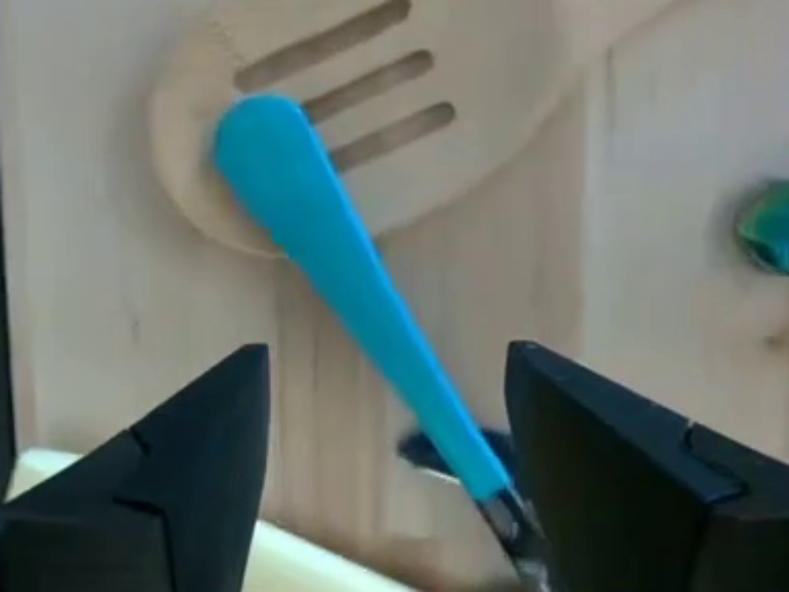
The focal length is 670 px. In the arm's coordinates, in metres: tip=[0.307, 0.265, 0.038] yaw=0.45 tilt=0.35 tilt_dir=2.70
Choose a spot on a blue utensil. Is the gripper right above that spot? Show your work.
Blue utensil: pixel (353, 320)
Going straight down, the gripper lands at: (425, 336)
Error right in the image ≈ -0.015 m
Error up in the image ≈ 0.003 m
Image right, in the arm's axes = (cos(yaw), sin(yaw)) = (cos(0.45), sin(0.45)) = (0.900, 0.435)
Image up, in the arm's axes = (-sin(yaw), cos(yaw)) = (-0.435, 0.900)
Move = error right × image right + error up × image up = -0.015 × (0.900, 0.435) + 0.003 × (-0.435, 0.900) = (-0.015, -0.004) m
Goal = tip + move = (0.307, 0.265) + (-0.015, -0.004) = (0.292, 0.261) m
Distance to move = √((-0.015)² + (-0.004)²) = 0.016 m
Lined up (within 0.02 m)? 0.016 < 0.02, so yes
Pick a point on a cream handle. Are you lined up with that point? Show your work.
Cream handle: pixel (302, 566)
Going straight down, the gripper lands at: (425, 336)
Error right in the image ≈ -0.028 m
Error up in the image ≈ -0.055 m
Image right, in the arm's axes = (cos(yaw), sin(yaw)) = (cos(0.45), sin(0.45)) = (0.900, 0.435)
Image up, in the arm's axes = (-sin(yaw), cos(yaw)) = (-0.435, 0.900)
Move = error right × image right + error up × image up = -0.028 × (0.900, 0.435) + (-0.055) × (-0.435, 0.900) = (-0.001, -0.062) m
Goal = tip + move = (0.307, 0.265) + (-0.001, -0.062) = (0.306, 0.203) m
Distance to move = √((-0.001)² + (-0.062)²) = 0.062 m
Lined up (within 0.02 m)? 0.062 ≥ 0.02, so no
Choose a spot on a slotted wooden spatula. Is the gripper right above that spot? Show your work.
Slotted wooden spatula: pixel (365, 76)
Going straight down, the gripper lands at: (425, 336)
Error right in the image ≈ -0.015 m
Error up in the image ≈ 0.056 m
Image right, in the arm's axes = (cos(yaw), sin(yaw)) = (cos(0.45), sin(0.45)) = (0.900, 0.435)
Image up, in the arm's axes = (-sin(yaw), cos(yaw)) = (-0.435, 0.900)
Move = error right × image right + error up × image up = -0.015 × (0.900, 0.435) + 0.056 × (-0.435, 0.900) = (-0.038, 0.044) m
Goal = tip + move = (0.307, 0.265) + (-0.038, 0.044) = (0.269, 0.309) m
Distance to move = √((-0.038)² + 0.044²) = 0.058 m
Lined up (within 0.02 m)? 0.058 ≥ 0.02, so no
